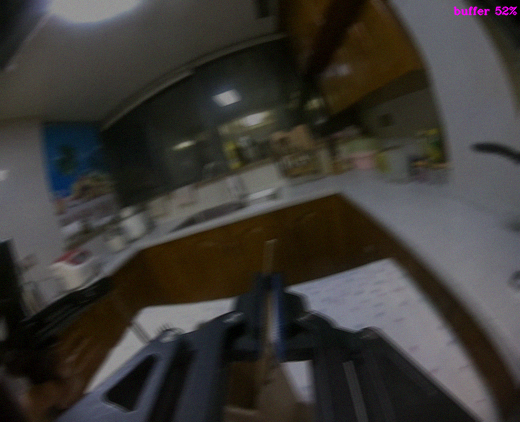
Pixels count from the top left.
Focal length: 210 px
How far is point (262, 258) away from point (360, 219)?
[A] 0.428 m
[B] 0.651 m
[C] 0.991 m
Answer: B
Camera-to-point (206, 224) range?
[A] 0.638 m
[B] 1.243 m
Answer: B
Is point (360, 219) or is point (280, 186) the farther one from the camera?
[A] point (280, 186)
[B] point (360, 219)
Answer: A
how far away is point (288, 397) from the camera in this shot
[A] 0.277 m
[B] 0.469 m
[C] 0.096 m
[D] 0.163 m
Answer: D
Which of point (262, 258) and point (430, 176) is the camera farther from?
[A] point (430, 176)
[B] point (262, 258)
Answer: B
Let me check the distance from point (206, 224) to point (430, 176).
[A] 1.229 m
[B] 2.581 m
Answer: A
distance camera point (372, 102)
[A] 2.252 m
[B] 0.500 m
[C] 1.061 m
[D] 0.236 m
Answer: C
